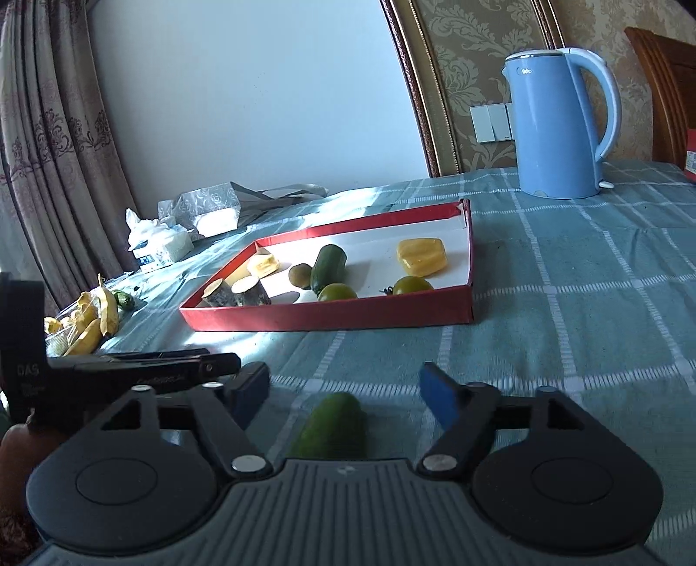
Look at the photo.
Depth comparison between pixel (236, 156) and the red tray at pixel (330, 320): which is farther? pixel (236, 156)
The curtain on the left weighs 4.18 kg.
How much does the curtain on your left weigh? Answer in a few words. 4.18 kg
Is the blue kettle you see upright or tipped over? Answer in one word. Upright
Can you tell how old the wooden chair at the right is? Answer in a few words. No, can't tell its age.
How far is pixel (428, 152) from me, looking through this camera? 70.7 cm
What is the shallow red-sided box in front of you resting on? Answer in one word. Tablecloth
